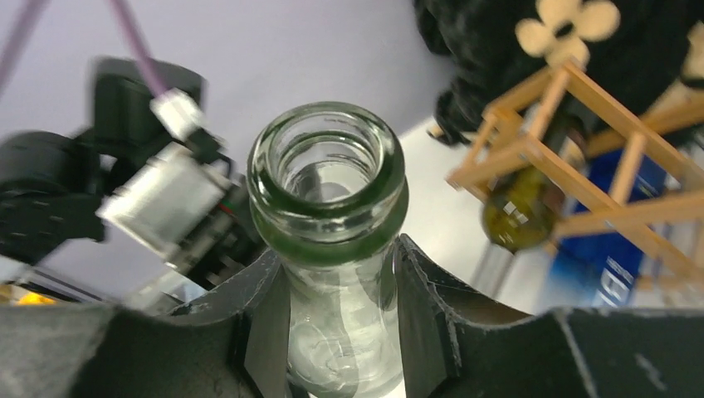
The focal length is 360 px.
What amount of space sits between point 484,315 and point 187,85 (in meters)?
0.23

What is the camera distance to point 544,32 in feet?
1.41

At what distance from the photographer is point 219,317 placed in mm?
65

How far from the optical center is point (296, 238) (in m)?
0.09

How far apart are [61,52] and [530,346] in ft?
1.99

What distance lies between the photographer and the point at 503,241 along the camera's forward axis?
0.35 metres

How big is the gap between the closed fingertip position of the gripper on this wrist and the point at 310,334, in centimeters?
4.0

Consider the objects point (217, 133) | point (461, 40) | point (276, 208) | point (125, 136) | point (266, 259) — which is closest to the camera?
point (276, 208)

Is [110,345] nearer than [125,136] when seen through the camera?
Yes

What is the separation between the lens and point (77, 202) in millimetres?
229

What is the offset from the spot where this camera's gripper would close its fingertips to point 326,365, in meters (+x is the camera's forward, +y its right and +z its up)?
(0.004, -0.009, -0.054)

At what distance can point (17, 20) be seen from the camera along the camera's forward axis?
42.2 cm

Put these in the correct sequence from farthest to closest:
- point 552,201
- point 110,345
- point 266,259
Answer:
point 552,201
point 266,259
point 110,345

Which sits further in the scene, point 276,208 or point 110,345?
point 276,208

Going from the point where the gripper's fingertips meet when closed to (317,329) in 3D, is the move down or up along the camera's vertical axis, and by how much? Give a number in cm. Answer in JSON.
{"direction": "down", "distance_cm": 3.4}

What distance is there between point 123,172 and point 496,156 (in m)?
0.32

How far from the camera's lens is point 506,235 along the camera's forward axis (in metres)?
0.35

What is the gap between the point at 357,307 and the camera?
13.2 cm

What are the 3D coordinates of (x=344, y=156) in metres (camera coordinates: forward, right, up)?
(0.106, -0.002, 0.013)

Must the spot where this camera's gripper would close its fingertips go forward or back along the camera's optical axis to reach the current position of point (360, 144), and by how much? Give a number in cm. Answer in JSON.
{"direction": "back", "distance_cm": 4.7}

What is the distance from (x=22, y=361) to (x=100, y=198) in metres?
0.25

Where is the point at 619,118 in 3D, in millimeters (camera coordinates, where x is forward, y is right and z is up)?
(363, 275, 84)

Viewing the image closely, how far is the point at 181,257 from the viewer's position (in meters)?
0.21

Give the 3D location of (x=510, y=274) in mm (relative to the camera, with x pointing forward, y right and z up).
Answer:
(489, 220, -101)

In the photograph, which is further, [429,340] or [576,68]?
[576,68]

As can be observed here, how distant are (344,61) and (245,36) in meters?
0.17

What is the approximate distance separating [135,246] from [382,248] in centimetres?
71.5
